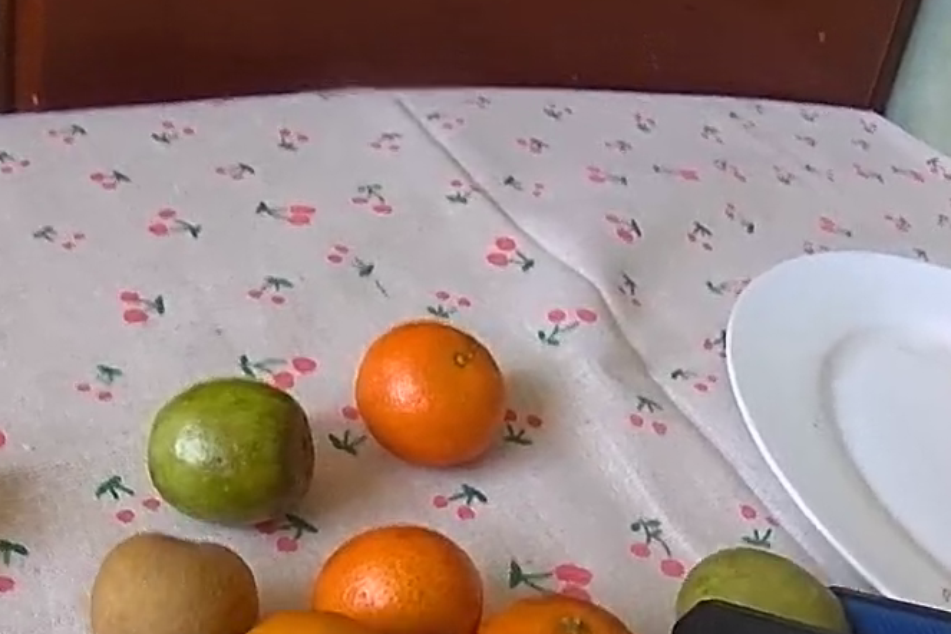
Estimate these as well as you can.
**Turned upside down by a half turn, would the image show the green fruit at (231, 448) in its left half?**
no

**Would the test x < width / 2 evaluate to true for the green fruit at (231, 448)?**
yes

